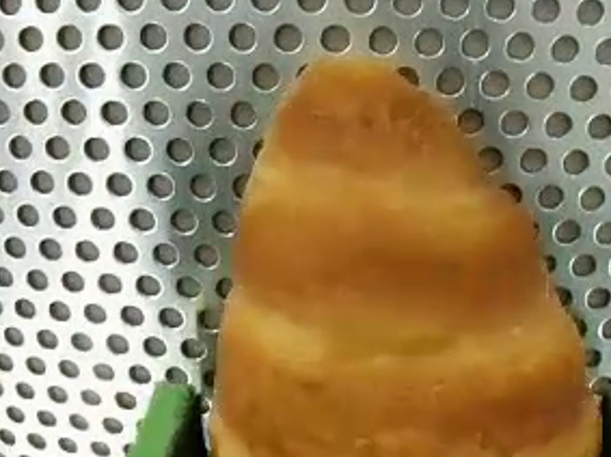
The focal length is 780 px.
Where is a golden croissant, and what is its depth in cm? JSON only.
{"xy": [406, 430], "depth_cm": 10.8}
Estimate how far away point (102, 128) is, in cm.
13.8
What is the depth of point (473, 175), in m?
0.116
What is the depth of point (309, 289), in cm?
11.1
